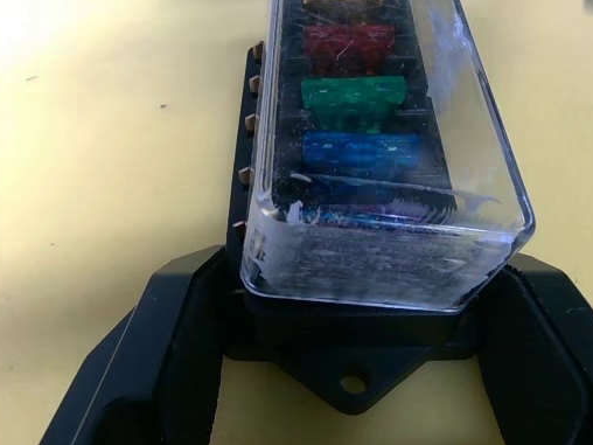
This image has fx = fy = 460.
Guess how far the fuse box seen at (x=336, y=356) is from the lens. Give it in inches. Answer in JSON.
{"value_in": 3.2}
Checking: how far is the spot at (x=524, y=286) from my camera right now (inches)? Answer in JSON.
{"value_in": 2.8}
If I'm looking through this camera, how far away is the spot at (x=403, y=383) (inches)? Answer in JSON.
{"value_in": 3.5}
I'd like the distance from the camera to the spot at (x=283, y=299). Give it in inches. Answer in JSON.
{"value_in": 3.0}
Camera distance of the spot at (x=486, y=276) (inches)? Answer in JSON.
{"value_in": 2.7}
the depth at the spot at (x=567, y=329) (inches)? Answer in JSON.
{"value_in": 2.5}
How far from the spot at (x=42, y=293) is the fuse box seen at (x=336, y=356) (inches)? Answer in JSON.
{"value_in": 2.8}
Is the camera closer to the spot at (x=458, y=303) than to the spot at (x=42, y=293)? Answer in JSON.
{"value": true}
